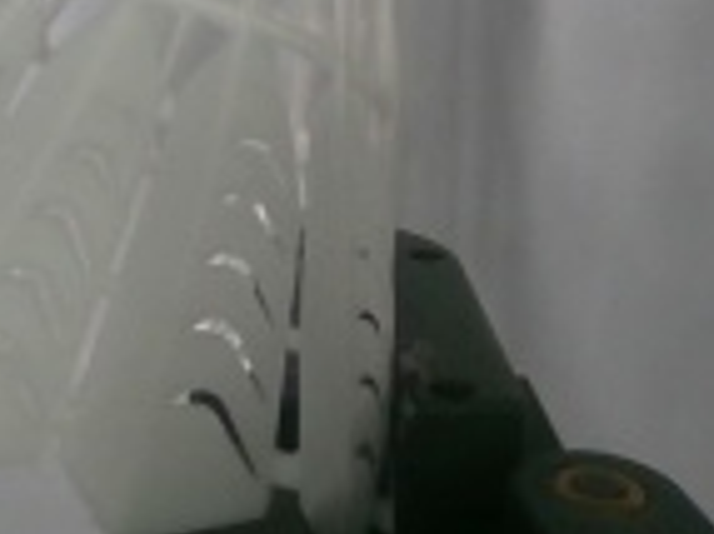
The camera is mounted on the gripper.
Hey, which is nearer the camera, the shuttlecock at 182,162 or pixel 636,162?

Going with the shuttlecock at 182,162.

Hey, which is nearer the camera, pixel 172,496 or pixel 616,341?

Going with pixel 172,496.

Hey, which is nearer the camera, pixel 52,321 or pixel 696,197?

Going with pixel 52,321.

